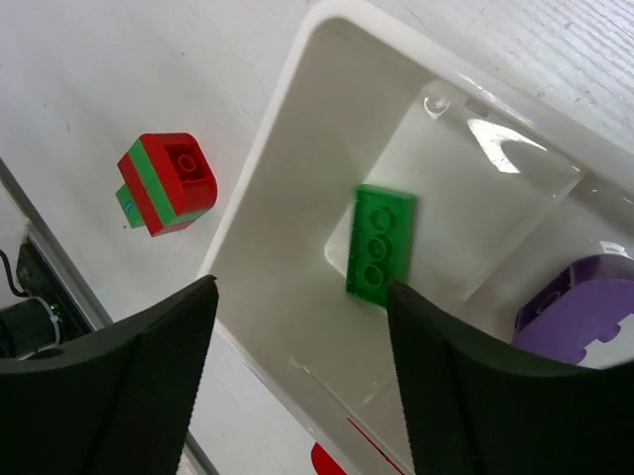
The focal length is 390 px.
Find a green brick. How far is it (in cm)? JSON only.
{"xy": [383, 220], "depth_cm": 20.4}
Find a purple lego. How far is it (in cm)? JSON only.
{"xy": [580, 309], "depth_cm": 14.4}
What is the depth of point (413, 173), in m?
0.20
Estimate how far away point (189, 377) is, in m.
0.12
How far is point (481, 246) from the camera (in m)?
0.19
